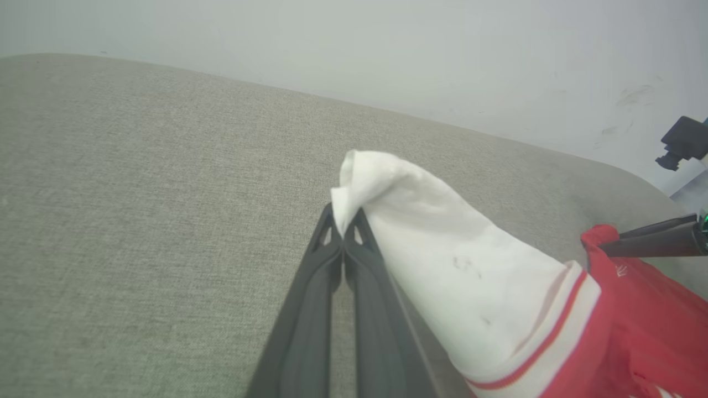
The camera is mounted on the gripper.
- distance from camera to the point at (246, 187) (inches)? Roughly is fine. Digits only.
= 8
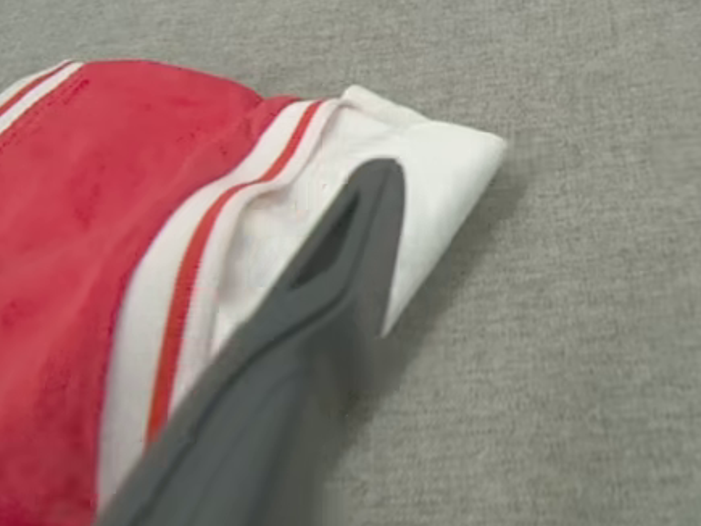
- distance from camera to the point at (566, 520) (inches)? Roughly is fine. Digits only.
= 6
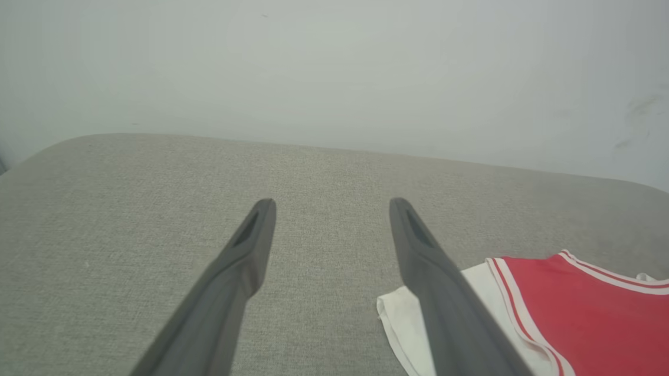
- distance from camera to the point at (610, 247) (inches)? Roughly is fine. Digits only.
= 13
